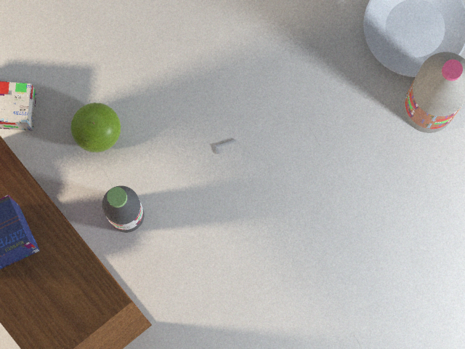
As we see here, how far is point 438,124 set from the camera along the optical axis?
2.71 m

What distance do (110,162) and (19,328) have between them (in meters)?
0.64

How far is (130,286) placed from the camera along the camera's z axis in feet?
9.02

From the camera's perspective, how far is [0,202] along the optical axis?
209.8 cm

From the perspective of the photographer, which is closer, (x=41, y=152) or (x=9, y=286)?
(x=9, y=286)

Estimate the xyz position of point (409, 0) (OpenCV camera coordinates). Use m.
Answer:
(0.302, -0.297, 2.814)

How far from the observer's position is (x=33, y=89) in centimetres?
274.7

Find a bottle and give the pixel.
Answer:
(436, 93)

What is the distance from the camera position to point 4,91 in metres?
2.72

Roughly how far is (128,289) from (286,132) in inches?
14.73

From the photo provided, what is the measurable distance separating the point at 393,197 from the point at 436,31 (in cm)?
29.4

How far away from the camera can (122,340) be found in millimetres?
2595

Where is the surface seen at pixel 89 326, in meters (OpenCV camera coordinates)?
(-0.190, 0.202, 2.184)

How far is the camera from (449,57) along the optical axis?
2.54 metres

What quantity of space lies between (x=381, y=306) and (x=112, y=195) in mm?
514

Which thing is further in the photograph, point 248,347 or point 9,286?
point 248,347

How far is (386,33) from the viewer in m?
2.81

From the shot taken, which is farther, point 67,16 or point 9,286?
point 67,16
